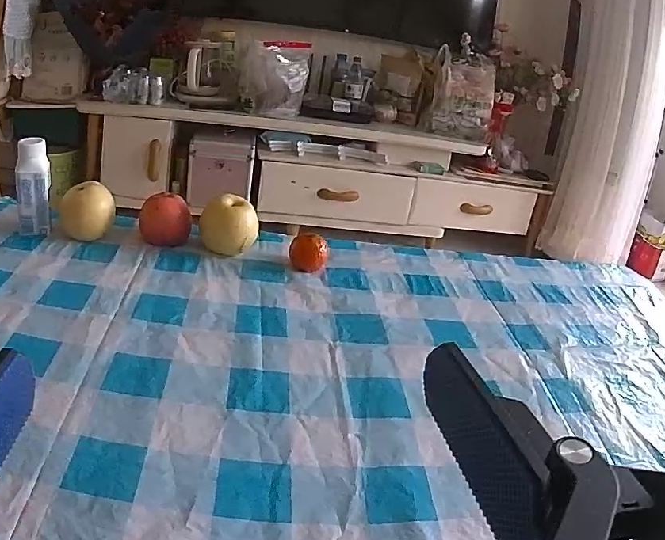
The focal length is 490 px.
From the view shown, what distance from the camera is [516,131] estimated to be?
185.5 centimetres

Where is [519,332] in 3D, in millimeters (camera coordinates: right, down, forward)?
(242, 83, 593)

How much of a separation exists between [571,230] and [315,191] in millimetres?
1034

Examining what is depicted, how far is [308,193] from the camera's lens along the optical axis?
1.64 metres

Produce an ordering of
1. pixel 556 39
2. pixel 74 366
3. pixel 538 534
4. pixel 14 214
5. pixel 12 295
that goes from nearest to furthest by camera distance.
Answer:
pixel 538 534
pixel 74 366
pixel 12 295
pixel 14 214
pixel 556 39

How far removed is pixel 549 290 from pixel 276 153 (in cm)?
111.1

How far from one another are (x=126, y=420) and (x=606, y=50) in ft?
6.25

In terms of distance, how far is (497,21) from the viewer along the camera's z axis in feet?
5.69

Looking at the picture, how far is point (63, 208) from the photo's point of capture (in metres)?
0.57

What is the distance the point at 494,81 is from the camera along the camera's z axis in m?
1.63

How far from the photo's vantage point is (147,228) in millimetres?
613

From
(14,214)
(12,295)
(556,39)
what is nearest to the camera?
(12,295)

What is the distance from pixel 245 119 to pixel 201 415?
1.28m

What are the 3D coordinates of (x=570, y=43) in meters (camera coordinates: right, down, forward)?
(1.078, -0.914, 1.770)

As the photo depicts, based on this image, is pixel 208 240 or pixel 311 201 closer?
pixel 208 240

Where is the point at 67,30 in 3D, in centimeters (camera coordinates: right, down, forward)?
(-86.0, -79.8, 130.7)

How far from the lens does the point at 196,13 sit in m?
1.54

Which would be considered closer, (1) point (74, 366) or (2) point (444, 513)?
(2) point (444, 513)

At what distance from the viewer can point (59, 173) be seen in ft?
5.01

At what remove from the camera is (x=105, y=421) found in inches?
13.70

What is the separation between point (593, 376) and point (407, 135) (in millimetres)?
1266

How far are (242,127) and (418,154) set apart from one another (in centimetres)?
63.6

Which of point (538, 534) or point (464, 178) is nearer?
point (538, 534)
